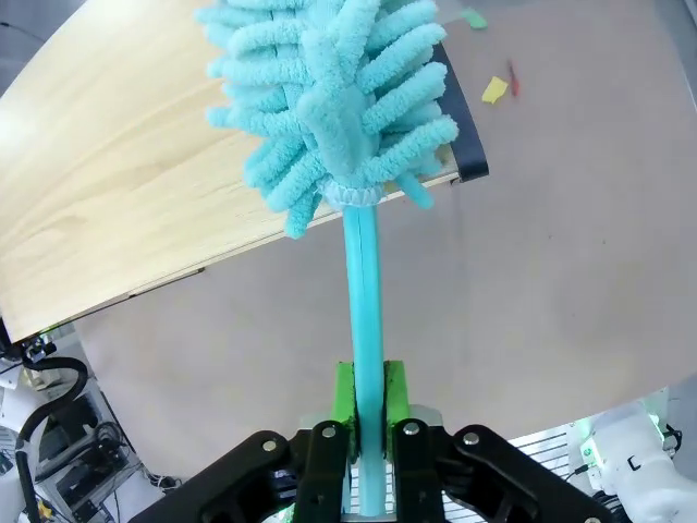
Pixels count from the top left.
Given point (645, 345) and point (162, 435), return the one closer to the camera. point (645, 345)
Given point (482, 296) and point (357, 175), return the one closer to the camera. point (357, 175)
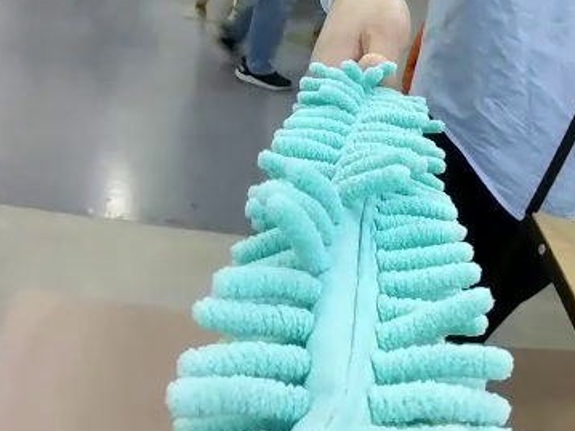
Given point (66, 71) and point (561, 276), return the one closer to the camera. point (561, 276)
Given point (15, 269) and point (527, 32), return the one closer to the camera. point (527, 32)
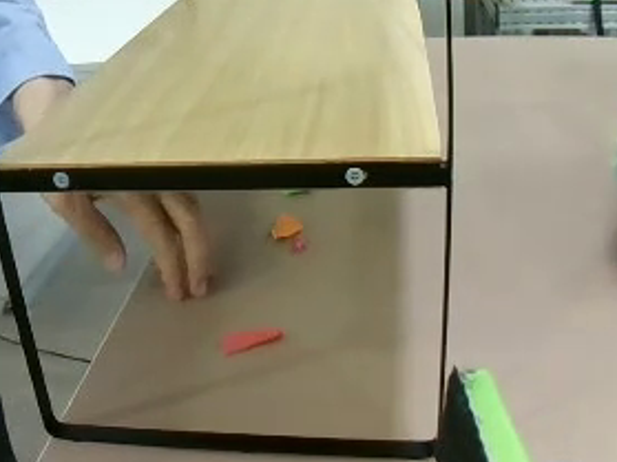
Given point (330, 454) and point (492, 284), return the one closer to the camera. point (330, 454)
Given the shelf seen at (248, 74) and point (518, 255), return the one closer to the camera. the shelf seen at (248, 74)
